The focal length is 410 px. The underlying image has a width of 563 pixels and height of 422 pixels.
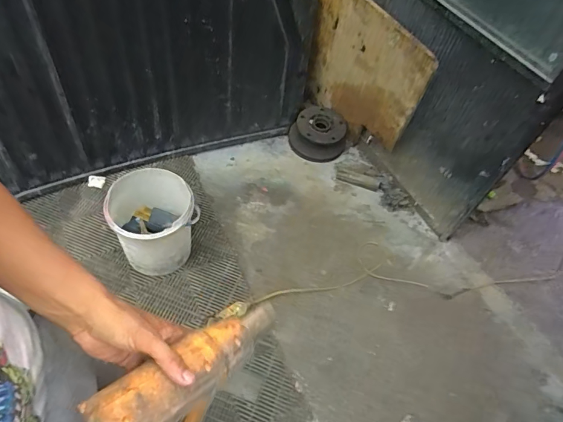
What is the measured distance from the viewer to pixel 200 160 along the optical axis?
1910mm

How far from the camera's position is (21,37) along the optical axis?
1.191 metres

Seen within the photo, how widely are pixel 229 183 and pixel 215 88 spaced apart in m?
0.427

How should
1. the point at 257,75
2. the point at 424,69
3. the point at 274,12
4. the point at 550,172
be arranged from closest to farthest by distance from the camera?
the point at 424,69
the point at 274,12
the point at 257,75
the point at 550,172

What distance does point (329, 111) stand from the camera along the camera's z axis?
2.036 m

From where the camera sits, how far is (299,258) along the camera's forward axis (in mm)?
1671

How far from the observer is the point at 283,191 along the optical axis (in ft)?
6.200

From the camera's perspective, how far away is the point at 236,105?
1.848 m

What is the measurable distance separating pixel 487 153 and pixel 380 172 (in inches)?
21.82

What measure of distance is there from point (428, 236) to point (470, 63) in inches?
29.37

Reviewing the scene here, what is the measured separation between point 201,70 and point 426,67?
2.776 ft

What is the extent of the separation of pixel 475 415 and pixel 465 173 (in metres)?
0.858

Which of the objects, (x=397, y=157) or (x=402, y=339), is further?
(x=397, y=157)

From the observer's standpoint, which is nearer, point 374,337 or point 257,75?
point 374,337

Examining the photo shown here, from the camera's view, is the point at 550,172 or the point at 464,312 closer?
the point at 464,312

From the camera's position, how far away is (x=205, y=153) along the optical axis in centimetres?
192.2

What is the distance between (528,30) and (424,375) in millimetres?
1134

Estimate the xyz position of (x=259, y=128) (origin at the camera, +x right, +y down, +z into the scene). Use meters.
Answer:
(-0.114, -0.409, 1.994)

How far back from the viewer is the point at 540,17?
1178mm

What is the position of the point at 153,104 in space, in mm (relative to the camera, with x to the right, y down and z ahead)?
(-530, -442, 1636)

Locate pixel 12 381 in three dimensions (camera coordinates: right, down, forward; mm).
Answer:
(-239, 152, 343)

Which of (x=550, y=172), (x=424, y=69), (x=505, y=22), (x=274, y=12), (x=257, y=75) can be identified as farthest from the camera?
(x=550, y=172)

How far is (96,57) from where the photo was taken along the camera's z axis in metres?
1.380
